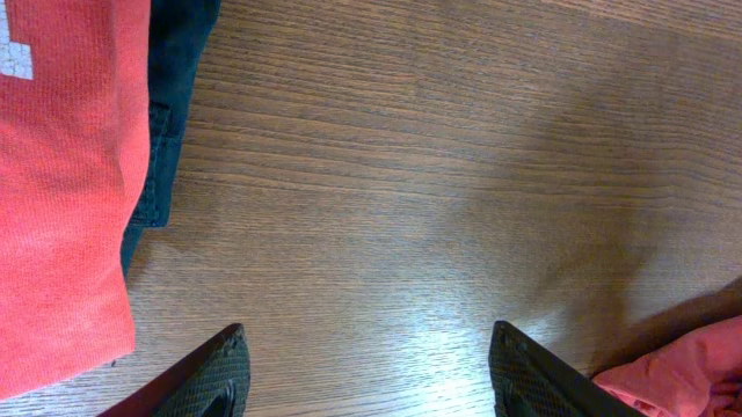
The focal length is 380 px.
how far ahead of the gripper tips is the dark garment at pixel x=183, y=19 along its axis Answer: 80 millimeters more.
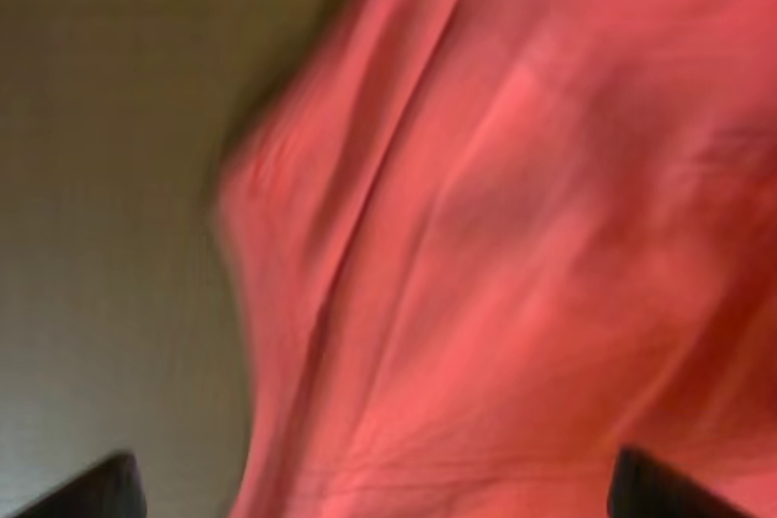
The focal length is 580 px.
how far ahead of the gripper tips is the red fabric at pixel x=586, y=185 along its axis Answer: 154 millimeters more.
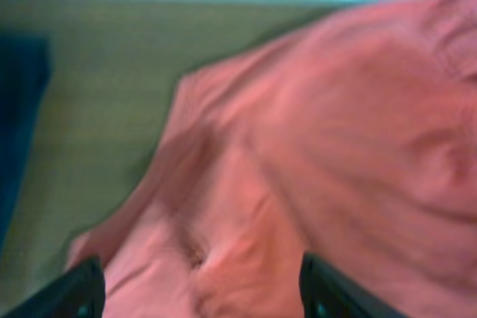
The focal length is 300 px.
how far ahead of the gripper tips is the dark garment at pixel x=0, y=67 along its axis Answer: 158 millimeters more.
